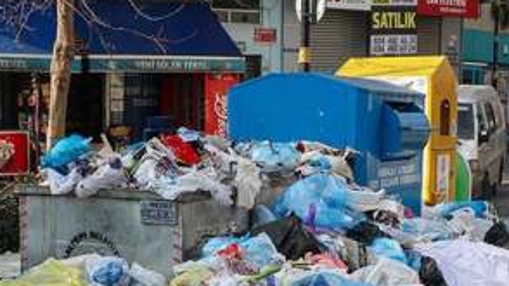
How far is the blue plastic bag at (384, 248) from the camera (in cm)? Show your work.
Edge pixels: (366, 248), (406, 254)
Real size ≈ 27.2 cm
Size in the image = √((406 - 366)² + (254 - 248)²) = 40 px
Focal length ≈ 1110 px
Depth = focal length · real size / size in the image = 1110 · 27.2 / 40 = 754.8 cm
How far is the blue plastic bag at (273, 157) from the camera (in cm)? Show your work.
Edge pixels: (249, 153), (299, 153)
Real size ≈ 37.9 cm
Size in the image = 299 - 249 = 50 px
Depth = focal length · real size / size in the image = 1110 · 37.9 / 50 = 841.4 cm
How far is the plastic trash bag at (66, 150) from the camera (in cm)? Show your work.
Edge pixels: (44, 168), (87, 137)
Real size ≈ 37.1 cm
Size in the image = √((87 - 44)² + (168 - 137)²) = 53 px
Depth = focal length · real size / size in the image = 1110 · 37.1 / 53 = 777.0 cm
